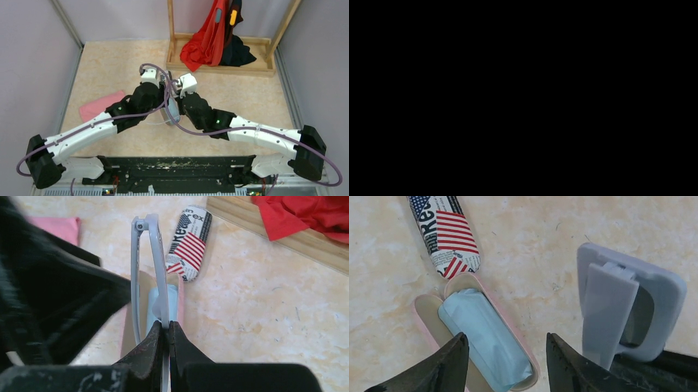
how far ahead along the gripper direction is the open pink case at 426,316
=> 100 mm.
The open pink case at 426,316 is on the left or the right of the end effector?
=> Left.
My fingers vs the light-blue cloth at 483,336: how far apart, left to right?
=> 30 mm to the left.
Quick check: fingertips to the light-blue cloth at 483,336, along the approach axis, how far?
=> 104 mm.
